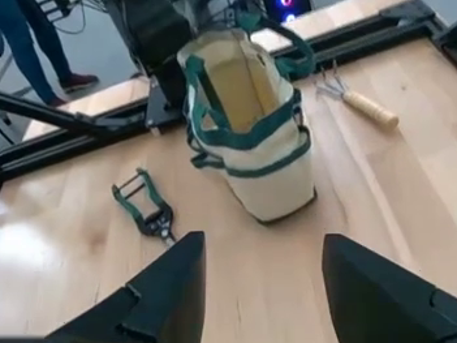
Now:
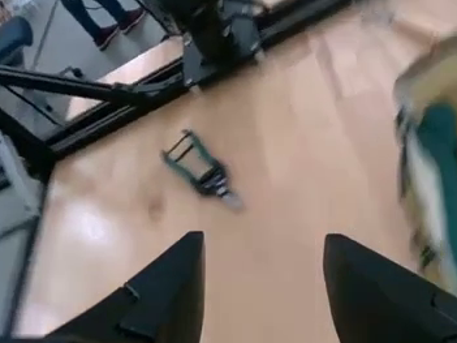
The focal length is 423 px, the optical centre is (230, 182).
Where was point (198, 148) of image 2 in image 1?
[149, 188]
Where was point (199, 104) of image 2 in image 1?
[156, 146]
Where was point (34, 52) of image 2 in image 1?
[1, 65]
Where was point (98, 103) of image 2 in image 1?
[56, 129]
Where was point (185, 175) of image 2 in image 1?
[132, 213]
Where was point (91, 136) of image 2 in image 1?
[44, 160]
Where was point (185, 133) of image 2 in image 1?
[139, 172]
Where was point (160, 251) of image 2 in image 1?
[95, 285]
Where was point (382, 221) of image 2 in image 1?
[309, 281]
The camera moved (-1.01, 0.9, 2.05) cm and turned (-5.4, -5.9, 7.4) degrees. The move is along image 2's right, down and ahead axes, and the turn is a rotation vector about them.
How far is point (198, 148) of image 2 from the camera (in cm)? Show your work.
In image 1: (149, 188)
Lens distortion: small
With the camera's turn undone = (149, 188) rotated by (5.4, 5.9, -7.4) degrees = (192, 156)
Parallax in y = 156 − 148 = 8 px, too small to triangulate
Depth ≈ 54.8 cm
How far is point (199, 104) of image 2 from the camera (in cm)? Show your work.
In image 1: (156, 146)
Lens distortion: small
With the camera's turn undone = (156, 146) rotated by (5.4, 5.9, -7.4) degrees = (193, 113)
Parallax in y = 113 − 104 = 9 px, too small to triangulate
Depth ≈ 61.9 cm
